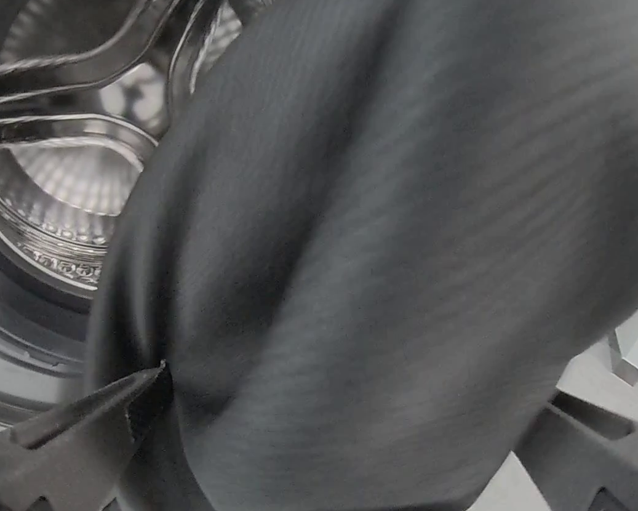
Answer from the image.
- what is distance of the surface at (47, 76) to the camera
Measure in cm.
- It's 25.7 cm away.
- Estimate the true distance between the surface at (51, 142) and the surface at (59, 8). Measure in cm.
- I'd say 16.4 cm.
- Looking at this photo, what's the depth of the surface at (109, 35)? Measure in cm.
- It's roughly 27.4 cm from the lens.
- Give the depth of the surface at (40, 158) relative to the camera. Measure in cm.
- The camera is 30.5 cm from the surface at (40, 158).
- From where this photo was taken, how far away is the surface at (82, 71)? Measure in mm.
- Around 276 mm.
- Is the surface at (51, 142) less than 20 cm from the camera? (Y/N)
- N
